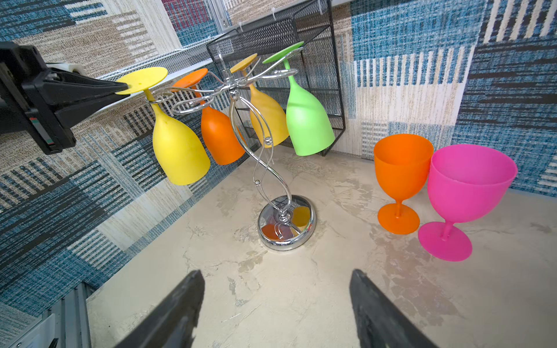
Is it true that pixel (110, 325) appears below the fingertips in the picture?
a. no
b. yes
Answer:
b
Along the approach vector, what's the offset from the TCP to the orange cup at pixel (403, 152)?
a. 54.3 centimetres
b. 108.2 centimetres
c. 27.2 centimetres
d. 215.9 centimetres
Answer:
c
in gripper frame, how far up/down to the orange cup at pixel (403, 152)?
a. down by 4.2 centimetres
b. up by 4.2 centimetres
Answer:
a
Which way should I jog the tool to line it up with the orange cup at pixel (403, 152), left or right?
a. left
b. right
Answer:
b
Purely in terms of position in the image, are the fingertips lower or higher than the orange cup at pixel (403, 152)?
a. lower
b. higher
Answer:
a
